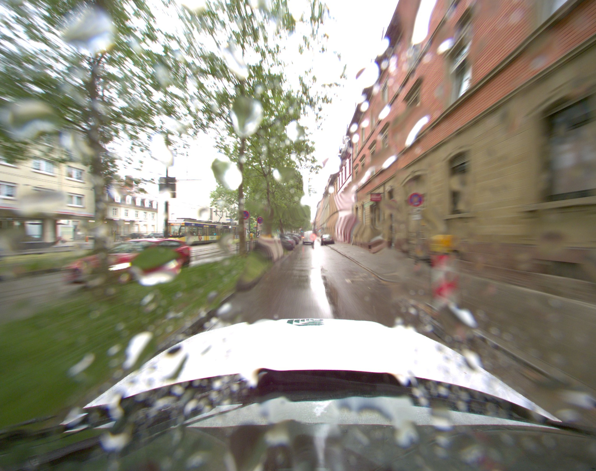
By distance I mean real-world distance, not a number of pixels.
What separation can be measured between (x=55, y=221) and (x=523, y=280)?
36.7 meters

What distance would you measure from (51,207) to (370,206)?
30176 millimetres

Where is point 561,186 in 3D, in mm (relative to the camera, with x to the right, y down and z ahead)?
(5552, -1002, 4779)

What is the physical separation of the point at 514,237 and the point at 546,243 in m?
0.73

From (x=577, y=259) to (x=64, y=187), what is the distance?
35341mm

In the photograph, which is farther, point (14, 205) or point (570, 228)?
point (14, 205)

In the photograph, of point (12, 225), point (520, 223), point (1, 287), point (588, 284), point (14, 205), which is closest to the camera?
point (588, 284)

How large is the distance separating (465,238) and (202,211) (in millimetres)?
49740

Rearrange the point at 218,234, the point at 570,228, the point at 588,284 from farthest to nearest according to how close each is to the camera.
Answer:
the point at 218,234, the point at 570,228, the point at 588,284

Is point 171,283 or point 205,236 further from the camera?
point 205,236

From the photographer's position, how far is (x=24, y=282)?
709cm

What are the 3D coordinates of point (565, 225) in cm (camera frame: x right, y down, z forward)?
(514, -16, 434)

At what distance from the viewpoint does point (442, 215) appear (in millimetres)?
8055

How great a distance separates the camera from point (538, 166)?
4.94 metres

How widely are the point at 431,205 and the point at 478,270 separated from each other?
3.38 m

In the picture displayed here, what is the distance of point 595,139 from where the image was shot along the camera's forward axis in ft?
12.6

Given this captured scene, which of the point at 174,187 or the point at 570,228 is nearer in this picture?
the point at 570,228

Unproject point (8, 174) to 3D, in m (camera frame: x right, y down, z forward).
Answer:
(-24.54, -4.93, 18.62)

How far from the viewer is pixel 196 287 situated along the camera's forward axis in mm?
5913

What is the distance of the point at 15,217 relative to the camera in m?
19.1

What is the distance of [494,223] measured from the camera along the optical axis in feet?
19.5

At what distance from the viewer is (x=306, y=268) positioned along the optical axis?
9742 millimetres

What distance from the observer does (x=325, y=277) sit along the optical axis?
7.86m
